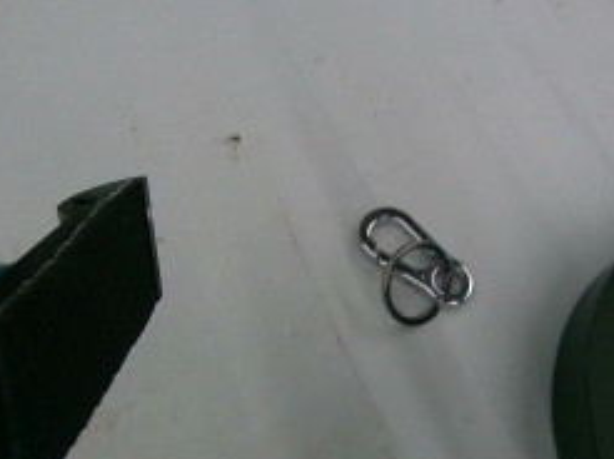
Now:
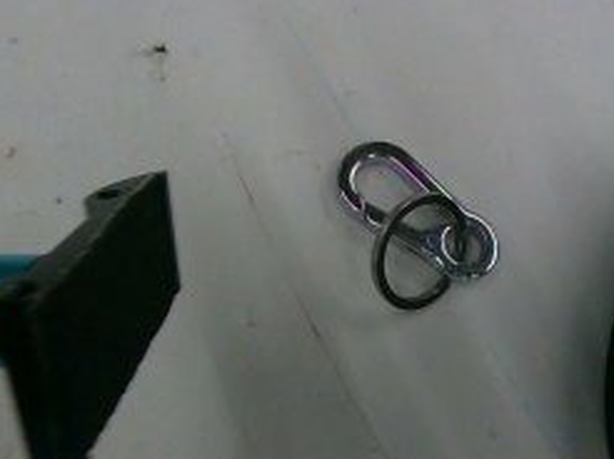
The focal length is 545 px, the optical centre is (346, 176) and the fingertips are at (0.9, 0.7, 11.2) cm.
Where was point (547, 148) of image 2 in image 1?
[512, 216]
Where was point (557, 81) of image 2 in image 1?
[520, 169]
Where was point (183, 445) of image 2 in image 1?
[239, 418]
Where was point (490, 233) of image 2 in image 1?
[467, 274]
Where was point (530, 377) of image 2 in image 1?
[496, 381]
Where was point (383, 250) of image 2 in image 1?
[389, 282]
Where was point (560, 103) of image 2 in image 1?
[522, 184]
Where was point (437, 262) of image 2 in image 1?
[428, 293]
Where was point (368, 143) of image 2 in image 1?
[381, 208]
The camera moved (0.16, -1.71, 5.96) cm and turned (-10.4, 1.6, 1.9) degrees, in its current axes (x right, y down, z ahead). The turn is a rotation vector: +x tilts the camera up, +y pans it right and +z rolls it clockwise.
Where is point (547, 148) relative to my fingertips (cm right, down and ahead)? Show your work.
Match in image 1: (512, 216)
Lens distortion: small
Without the rotation = (512, 216) rotated by (10.4, -1.6, -1.9) degrees = (496, 112)
Parallax in x = 496 - 547 = -51 px
Pixels from centre = 496 - 346 = 150 px
Depth = (focal length * move right - pixels from centre * move ahead) / parallax = (545 * 0.16 - 150 * 5.96) / (-51) = (87.2 - 894) / (-51) = -806.8 / (-51) = 15.8 cm
Right of the camera = (x - centre x) * depth / focal length = (547 - 346) * 15.8 / 545 = 5.8 cm
Down from the camera = (y - centre y) * depth / focal length = (148 - 176) * 15.8 / 545 = -0.8 cm
Offset = (right, down, depth) - fingertips = (5.8, -0.8, 15.8) - (0.9, 0.7, 11.2) = (4.9, -1.5, 4.6) cm
Would the fingertips close on that exact spot? no
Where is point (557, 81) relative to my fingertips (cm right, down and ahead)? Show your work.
Match in image 1: (520, 169)
Lens distortion: small
Without the rotation = (520, 169) rotated by (10.4, -1.6, -1.9) degrees = (505, 64)
Parallax in x = 505 - 557 = -52 px
Pixels from centre = 505 - 346 = 159 px
Depth = (focal length * move right - pixels from centre * move ahead) / parallax = (545 * 0.16 - 159 * 5.96) / (-52) = (87.2 - 947.64) / (-52) = -860.44 / (-52) = 16.5 cm
Right of the camera = (x - centre x) * depth / focal length = (557 - 346) * 16.5 / 545 = 6.4 cm
Down from the camera = (y - centre y) * depth / focal length = (81 - 176) * 16.5 / 545 = -2.9 cm
Offset = (right, down, depth) - fingertips = (6.4, -2.9, 16.5) - (0.9, 0.7, 11.2) = (5.5, -3.6, 5.3) cm
Would the fingertips close on that exact spot? no
